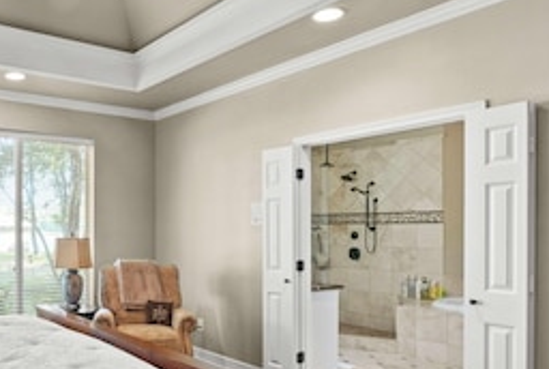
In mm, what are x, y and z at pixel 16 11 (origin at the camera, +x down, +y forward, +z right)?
(-1345, 3822, -1982)

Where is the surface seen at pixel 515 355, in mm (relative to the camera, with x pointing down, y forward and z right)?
(915, 3274, 1180)

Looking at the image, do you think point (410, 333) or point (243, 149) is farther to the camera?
point (410, 333)

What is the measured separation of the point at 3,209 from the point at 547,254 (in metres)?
3.95

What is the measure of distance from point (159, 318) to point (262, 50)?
7.47ft

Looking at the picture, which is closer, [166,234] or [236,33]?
[236,33]

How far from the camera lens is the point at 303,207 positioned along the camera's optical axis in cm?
442

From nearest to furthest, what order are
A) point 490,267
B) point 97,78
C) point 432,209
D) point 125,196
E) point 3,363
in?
point 3,363 < point 490,267 < point 97,78 < point 125,196 < point 432,209

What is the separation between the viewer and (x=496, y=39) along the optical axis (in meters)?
3.55

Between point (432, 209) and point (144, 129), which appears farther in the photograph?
point (432, 209)

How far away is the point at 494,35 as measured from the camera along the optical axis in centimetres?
356

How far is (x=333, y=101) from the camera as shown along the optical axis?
13.9ft

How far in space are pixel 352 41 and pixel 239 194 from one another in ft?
5.10

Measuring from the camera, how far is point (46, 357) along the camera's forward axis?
7.15 feet

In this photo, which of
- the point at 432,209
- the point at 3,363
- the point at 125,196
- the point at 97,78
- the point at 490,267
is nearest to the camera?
the point at 3,363

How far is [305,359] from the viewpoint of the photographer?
433 cm

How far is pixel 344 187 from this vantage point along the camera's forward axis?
7412 millimetres

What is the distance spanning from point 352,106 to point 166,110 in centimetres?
219

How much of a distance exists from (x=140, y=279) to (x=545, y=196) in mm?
2836

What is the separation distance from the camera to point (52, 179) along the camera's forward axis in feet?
15.8

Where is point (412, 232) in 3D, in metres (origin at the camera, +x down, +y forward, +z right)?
(0.58, 6.84, 1.42)

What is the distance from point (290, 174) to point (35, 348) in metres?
2.56

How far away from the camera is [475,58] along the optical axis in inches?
143
